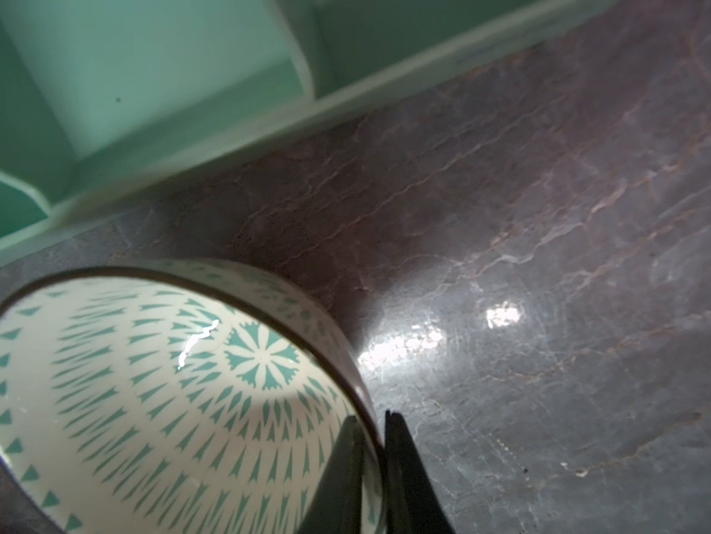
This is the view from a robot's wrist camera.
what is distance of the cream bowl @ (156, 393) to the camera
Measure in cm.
12.8cm.
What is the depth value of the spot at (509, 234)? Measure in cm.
11.4cm.
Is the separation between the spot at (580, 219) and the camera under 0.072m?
No.
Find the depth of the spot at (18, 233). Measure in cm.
9.2cm.
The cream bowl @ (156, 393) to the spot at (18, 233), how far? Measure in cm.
6.9cm.
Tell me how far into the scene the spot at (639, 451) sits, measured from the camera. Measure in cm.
13.9cm.
